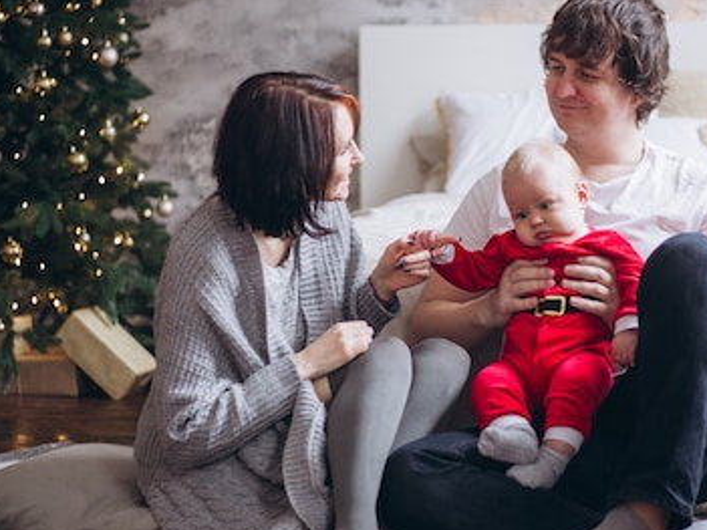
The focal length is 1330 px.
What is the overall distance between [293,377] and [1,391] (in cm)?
201

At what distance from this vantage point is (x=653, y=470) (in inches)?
69.3

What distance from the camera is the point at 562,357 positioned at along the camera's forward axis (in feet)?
6.49

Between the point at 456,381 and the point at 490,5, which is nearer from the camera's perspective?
the point at 456,381

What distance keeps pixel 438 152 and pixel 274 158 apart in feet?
7.87

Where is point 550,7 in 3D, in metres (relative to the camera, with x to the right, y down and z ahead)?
(0.66, -0.87, 4.42)

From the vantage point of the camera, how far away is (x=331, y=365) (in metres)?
2.03

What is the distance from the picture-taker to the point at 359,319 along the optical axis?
2.25m

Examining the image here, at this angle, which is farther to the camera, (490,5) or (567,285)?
(490,5)

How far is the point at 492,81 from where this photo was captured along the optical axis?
14.3 feet

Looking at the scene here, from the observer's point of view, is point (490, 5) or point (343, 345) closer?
point (343, 345)

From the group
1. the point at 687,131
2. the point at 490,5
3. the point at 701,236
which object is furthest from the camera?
the point at 490,5

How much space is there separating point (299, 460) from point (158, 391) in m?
0.25

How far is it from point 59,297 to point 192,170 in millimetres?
986

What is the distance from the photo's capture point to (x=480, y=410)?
197 centimetres

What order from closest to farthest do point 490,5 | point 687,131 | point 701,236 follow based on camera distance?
point 701,236
point 687,131
point 490,5

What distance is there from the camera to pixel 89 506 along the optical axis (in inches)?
86.5

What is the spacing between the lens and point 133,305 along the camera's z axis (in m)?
4.07

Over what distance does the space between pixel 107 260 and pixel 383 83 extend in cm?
111

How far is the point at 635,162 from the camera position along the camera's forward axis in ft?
7.21

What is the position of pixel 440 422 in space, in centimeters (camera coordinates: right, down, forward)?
(14, 26, 217)

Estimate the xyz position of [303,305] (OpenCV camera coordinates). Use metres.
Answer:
(-0.08, 0.07, 2.15)

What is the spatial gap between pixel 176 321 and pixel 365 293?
1.18 ft
